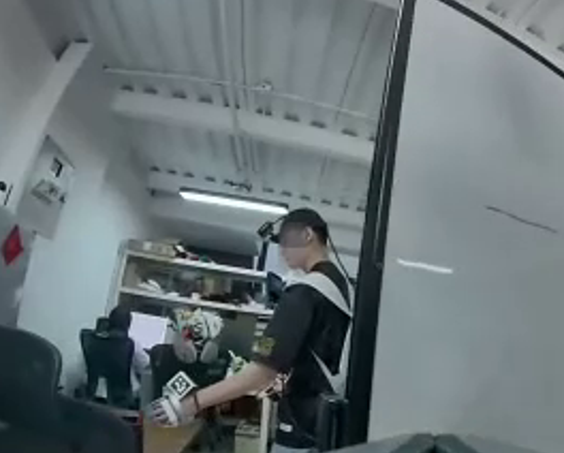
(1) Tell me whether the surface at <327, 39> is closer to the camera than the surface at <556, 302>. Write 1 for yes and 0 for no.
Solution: 0
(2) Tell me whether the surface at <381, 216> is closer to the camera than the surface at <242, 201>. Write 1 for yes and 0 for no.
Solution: 1
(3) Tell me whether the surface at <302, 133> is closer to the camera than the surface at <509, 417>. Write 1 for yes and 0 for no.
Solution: 0
